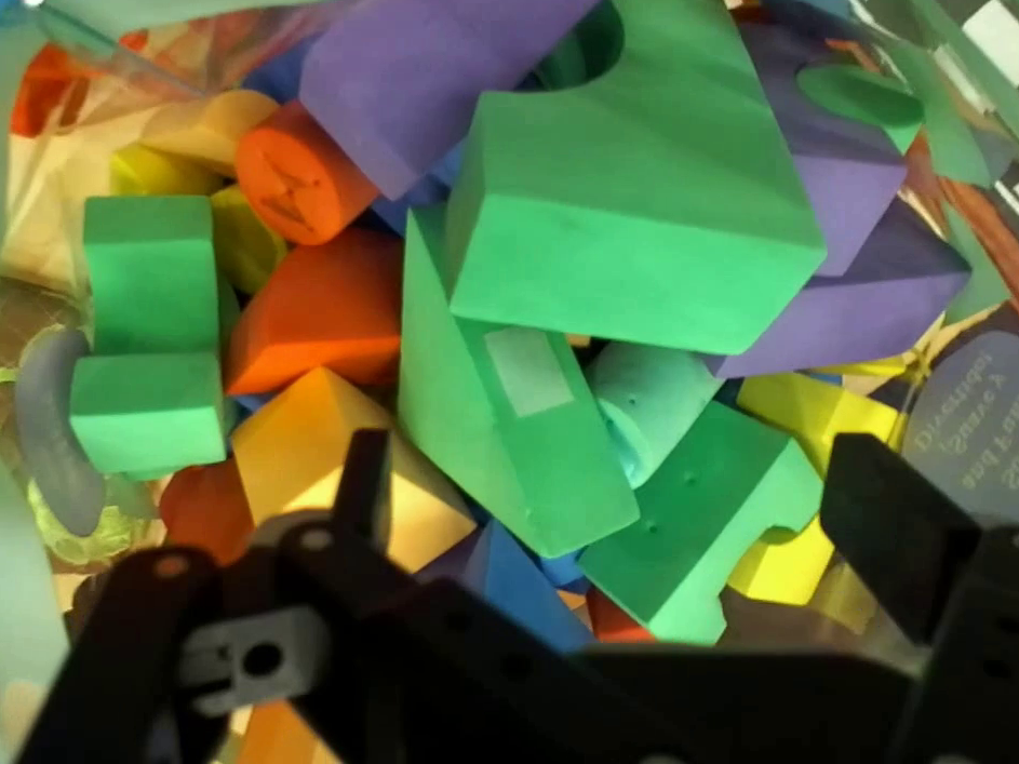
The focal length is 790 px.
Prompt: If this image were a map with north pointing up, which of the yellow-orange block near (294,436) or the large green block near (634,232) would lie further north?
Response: The large green block.

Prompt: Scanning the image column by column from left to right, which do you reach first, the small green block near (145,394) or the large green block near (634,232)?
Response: The small green block.

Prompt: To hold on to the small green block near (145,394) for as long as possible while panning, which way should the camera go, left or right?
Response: Left.

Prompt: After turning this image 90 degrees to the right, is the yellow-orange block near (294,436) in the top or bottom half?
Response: Top.

